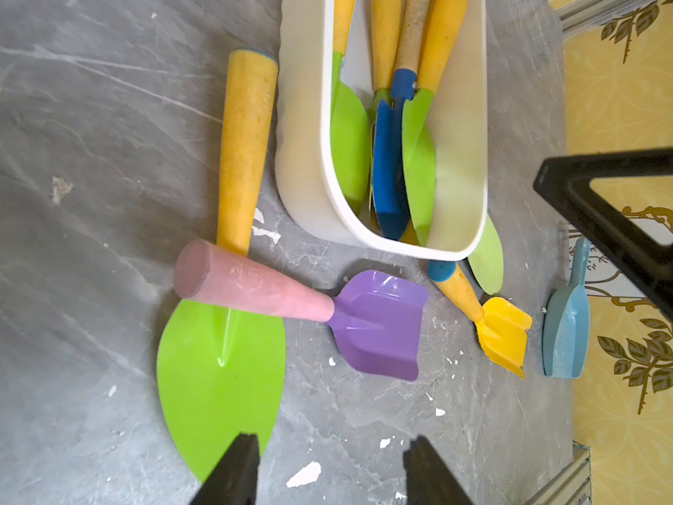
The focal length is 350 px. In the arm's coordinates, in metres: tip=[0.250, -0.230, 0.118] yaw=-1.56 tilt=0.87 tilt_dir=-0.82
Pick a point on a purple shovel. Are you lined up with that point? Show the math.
Purple shovel: pixel (380, 322)
Where the gripper would land, going straight down: (181, 377)
Gap right in the picture ≈ 0.151 m
Gap up in the picture ≈ 0.016 m
Picture right, in the arm's axes = (cos(yaw), sin(yaw)) = (cos(-1.56), sin(-1.56)) = (0.011, -1.000)
Picture up, in the arm's axes = (-sin(yaw), cos(yaw)) = (1.000, 0.011)
Move = gap right × picture right + gap up × picture up = 0.151 × (0.011, -1.000) + 0.016 × (1.000, 0.011) = (0.018, -0.151) m
Target = tip + move = (0.250, -0.230) + (0.018, -0.151) = (0.268, -0.381) m
Length of the move = √(0.018² + (-0.151)²) = 0.152 m
Lined up (within 0.02 m)? 0.152 ≥ 0.02, so no
